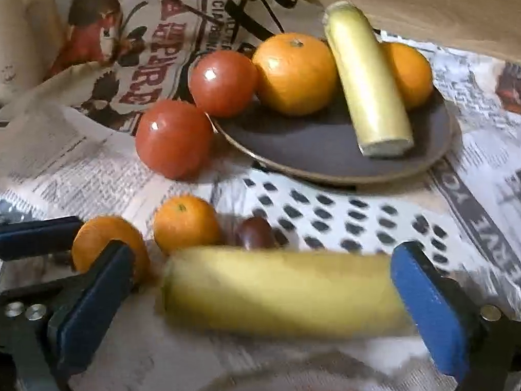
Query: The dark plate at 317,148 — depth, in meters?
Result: 0.213 meters
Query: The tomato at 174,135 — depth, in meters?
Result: 0.181 meters
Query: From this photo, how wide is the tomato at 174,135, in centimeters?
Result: 4.8 centimeters
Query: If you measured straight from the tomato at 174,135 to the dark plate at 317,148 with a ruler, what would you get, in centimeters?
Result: 9.4 centimeters
